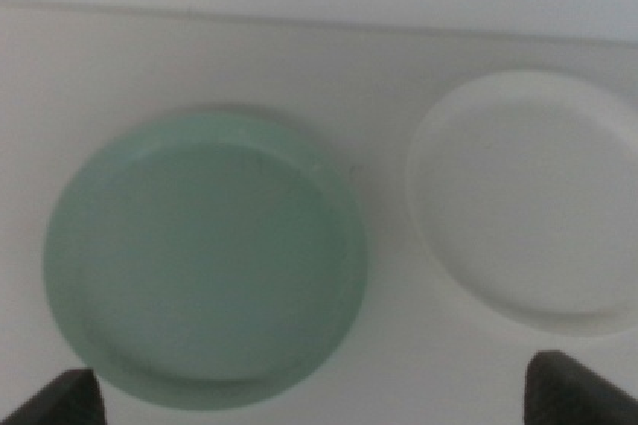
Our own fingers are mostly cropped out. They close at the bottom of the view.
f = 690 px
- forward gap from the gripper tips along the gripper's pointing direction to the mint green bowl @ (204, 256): 29 centimetres.
